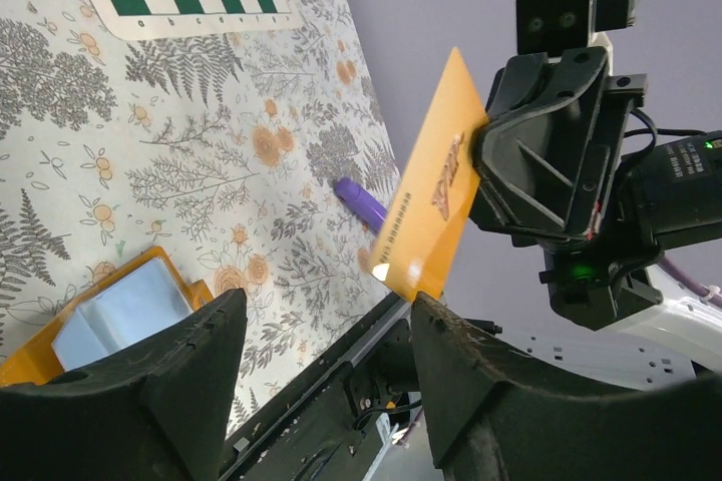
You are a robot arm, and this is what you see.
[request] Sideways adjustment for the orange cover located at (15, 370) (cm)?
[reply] 15 centimetres to the left.
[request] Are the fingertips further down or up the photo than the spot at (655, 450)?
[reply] Up.
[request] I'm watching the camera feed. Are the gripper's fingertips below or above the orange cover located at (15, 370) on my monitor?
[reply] Above.
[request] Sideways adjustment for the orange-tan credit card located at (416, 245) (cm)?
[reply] 3 centimetres to the right.
